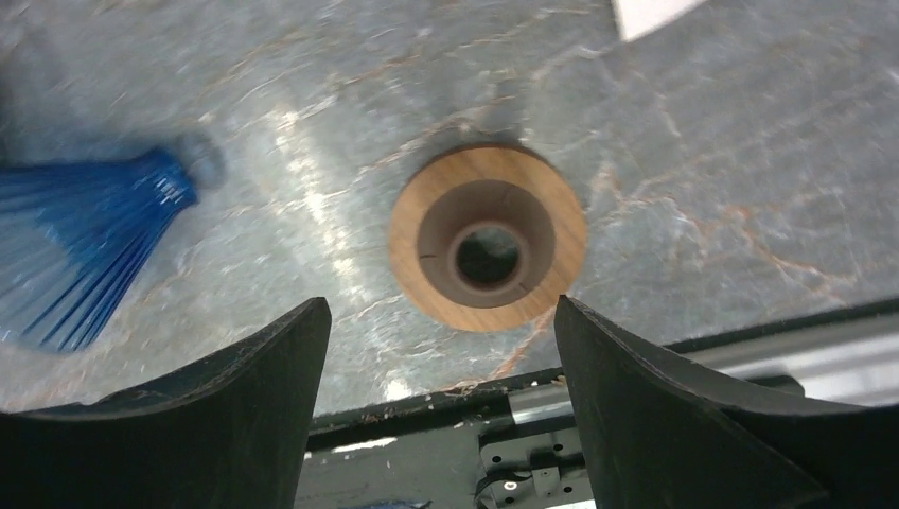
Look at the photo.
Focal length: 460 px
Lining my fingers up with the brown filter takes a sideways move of 0.021 m to the right.
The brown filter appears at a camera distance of 0.212 m.
